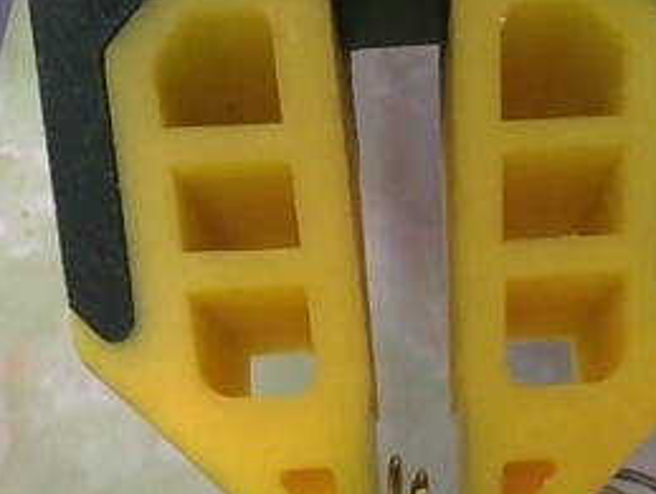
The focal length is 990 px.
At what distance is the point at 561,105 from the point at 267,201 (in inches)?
1.16

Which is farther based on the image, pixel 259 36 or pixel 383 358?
pixel 383 358

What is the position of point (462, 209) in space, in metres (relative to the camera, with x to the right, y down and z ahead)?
(0.012, -0.003, 0.086)

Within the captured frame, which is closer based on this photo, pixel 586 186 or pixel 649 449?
pixel 586 186

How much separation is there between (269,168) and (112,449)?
21.1cm

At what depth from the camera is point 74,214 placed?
89mm

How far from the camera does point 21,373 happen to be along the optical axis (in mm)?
285

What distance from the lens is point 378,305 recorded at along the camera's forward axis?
1.072 ft

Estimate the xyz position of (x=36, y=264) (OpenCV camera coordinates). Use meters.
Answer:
(-0.088, 0.005, 0.302)

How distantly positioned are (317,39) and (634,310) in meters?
0.036

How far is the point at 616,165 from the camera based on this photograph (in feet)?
0.283

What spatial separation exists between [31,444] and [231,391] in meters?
0.202

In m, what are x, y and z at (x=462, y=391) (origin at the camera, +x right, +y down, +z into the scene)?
(0.012, 0.013, 0.089)

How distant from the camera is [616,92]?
86 mm

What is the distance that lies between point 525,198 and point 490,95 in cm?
1.1

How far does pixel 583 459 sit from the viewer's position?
8.8 cm

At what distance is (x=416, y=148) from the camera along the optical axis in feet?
1.190

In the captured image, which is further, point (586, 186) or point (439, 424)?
point (439, 424)

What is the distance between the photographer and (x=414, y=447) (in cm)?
30.6

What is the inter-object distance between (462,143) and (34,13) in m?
0.039

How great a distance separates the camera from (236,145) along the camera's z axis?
87 millimetres
